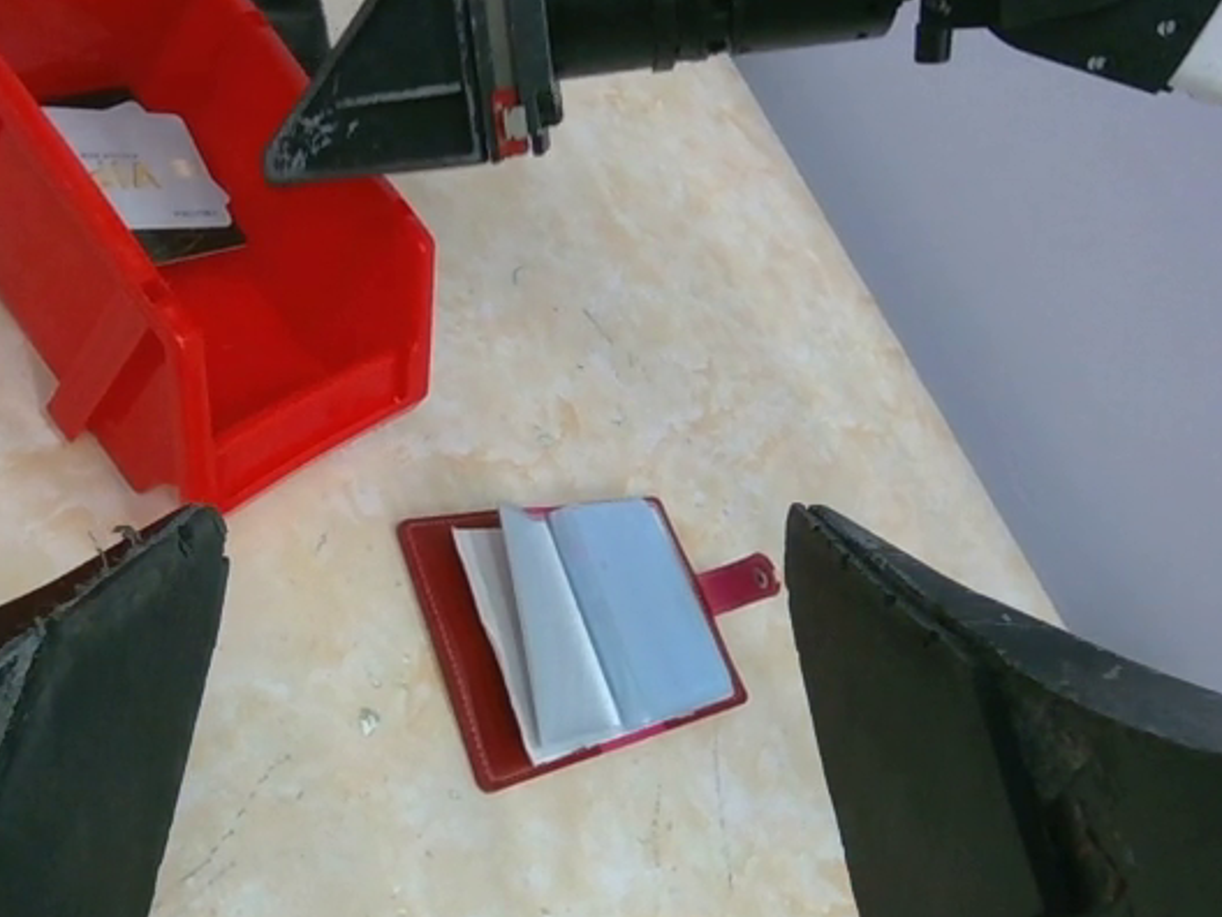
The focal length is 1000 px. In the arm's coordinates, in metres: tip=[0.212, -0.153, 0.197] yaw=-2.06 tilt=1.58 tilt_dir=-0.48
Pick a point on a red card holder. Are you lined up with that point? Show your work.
Red card holder: at (741, 584)
Where the gripper would land if it went straight down: (100, 848)
Gap right in the image ≈ 0.272 m
Gap up in the image ≈ 0.173 m
Image right, in the arm's axes = (cos(yaw), sin(yaw)) = (cos(-2.06), sin(-2.06)) = (-0.470, -0.883)
Image up, in the arm's axes = (-sin(yaw), cos(yaw)) = (0.883, -0.470)
Move = gap right × image right + gap up × image up = 0.272 × (-0.470, -0.883) + 0.173 × (0.883, -0.470) = (0.025, -0.321) m
Goal = tip + move = (0.212, -0.153) + (0.025, -0.321) = (0.237, -0.474) m
Distance to move = √(0.025² + (-0.321)²) = 0.322 m
Lined up (within 0.02 m)? 0.322 ≥ 0.02, so no
